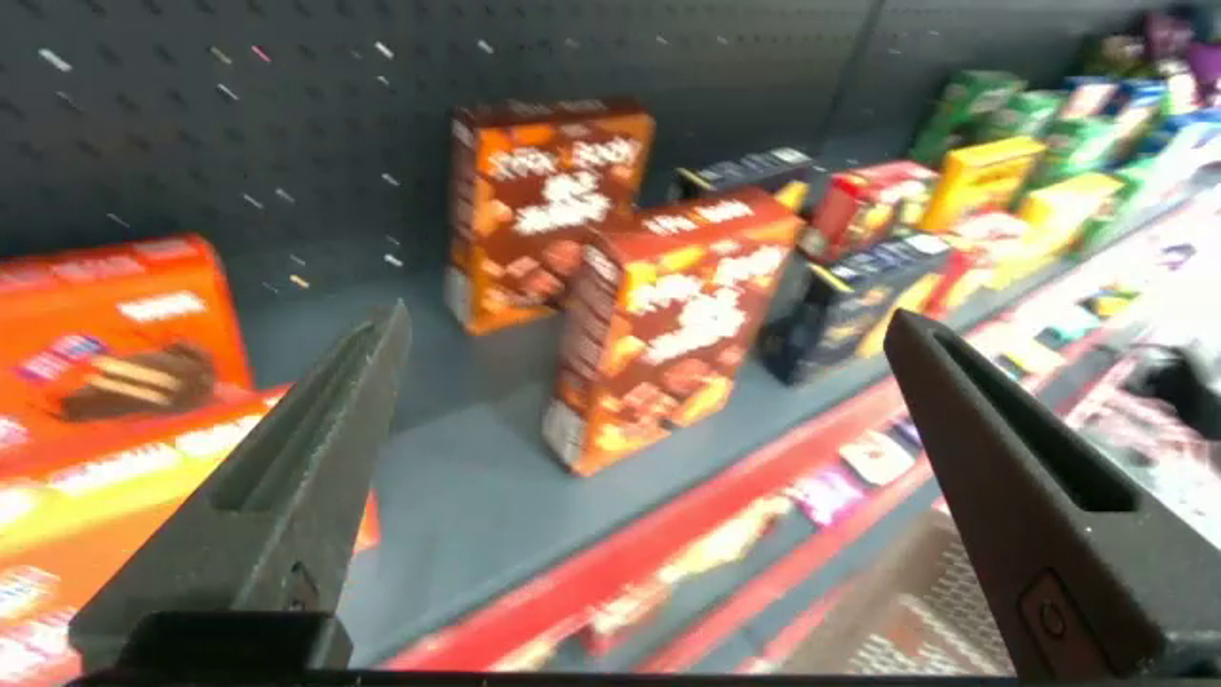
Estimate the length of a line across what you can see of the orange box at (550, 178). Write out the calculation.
Actual span ≈ 17.1 cm
Opposite edges: (544, 313), (554, 103)
Span in pixels = √((554 - 544)² + (313 - 103)²) = 210 px
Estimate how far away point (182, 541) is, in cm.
6.9
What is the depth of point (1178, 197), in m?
1.17
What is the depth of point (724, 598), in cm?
99.5
